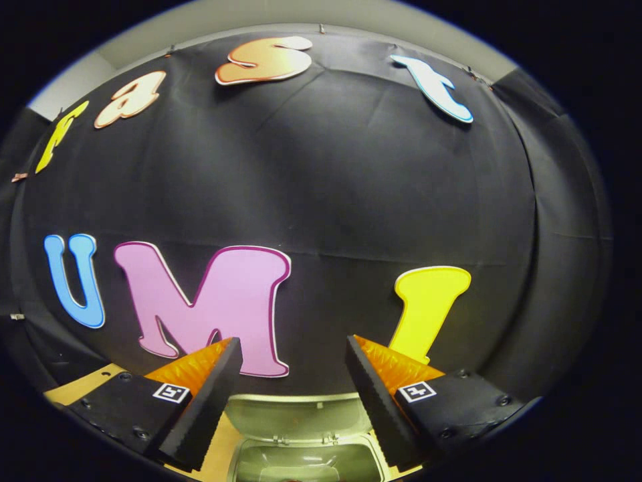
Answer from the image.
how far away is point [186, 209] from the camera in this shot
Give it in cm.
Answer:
28.7 centimetres.
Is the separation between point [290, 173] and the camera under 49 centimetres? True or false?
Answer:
True.
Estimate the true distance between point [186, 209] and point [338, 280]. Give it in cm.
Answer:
26.9 centimetres.
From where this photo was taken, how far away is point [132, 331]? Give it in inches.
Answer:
11.9 inches.
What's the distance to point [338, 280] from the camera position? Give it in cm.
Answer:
32.1 centimetres.
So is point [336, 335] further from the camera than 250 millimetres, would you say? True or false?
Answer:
True.
